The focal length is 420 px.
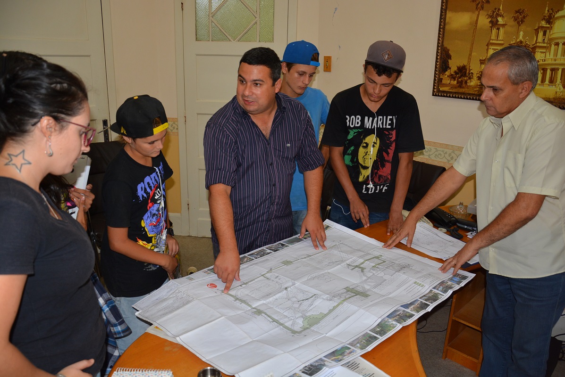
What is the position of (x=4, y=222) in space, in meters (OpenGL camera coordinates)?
(-0.55, -0.07, -0.83)

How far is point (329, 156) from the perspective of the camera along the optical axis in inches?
114

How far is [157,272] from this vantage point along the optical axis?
6.24 feet

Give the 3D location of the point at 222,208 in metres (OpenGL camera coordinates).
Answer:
(-0.23, -0.08, -1.64)

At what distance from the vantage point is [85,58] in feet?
12.6

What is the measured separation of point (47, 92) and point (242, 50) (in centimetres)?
332

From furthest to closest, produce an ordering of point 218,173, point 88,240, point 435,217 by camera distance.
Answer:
1. point 435,217
2. point 218,173
3. point 88,240

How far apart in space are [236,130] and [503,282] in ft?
4.53

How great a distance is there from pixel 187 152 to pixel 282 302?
3.17 meters

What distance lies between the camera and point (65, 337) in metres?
1.05

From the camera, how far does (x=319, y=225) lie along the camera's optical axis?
1.93 metres

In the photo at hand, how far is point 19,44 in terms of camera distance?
3.67 metres

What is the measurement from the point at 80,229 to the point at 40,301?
203mm

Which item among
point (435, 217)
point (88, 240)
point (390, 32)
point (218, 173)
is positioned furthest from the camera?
point (390, 32)

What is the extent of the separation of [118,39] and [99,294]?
313 cm

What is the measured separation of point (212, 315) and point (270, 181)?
0.70 m

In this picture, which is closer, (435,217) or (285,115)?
(285,115)

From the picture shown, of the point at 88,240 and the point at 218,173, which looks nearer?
the point at 88,240

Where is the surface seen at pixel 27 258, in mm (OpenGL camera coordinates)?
(-517, -143, -855)

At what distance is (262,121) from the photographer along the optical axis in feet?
6.23

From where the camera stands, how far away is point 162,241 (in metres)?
1.91

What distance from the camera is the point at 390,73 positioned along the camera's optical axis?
7.33 feet

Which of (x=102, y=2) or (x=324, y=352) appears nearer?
(x=324, y=352)
